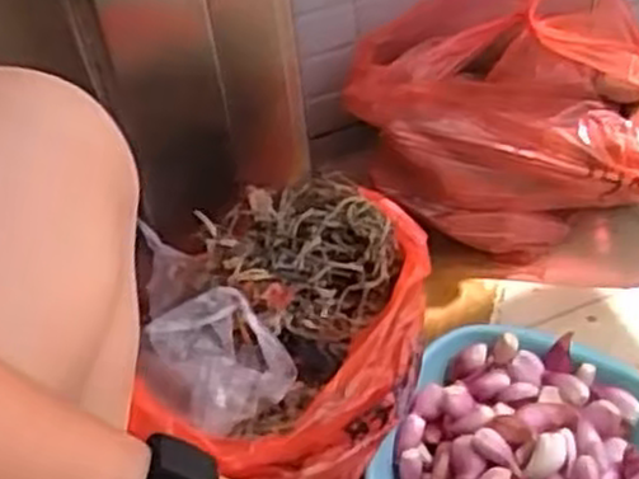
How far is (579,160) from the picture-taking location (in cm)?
83.6

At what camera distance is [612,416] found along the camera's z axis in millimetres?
687

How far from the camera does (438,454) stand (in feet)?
2.218

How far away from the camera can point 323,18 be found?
36.54 inches

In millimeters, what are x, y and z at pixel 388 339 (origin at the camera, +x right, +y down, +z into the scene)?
(48, 70, 656)

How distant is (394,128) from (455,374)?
240 mm

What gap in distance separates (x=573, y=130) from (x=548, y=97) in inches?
1.52

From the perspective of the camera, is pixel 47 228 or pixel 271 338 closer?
pixel 47 228

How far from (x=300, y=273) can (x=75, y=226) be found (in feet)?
0.948

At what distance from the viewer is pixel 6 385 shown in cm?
30.4

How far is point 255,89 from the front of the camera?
853 mm

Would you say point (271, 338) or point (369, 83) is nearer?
point (271, 338)

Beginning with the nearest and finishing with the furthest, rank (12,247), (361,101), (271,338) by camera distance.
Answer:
(12,247)
(271,338)
(361,101)

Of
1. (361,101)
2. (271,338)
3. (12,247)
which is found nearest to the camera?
(12,247)

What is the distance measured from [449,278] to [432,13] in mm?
264

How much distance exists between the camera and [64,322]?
0.425 meters

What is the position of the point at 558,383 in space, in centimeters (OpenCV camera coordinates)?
(18.2, 10.9, 70.5)

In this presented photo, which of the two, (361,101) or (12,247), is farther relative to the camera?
(361,101)

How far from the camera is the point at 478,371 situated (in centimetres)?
72.1

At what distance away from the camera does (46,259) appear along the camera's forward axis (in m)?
0.424

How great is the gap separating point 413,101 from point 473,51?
8.2 cm

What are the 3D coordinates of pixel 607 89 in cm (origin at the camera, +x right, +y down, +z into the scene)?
(26.3, -13.7, 84.8)
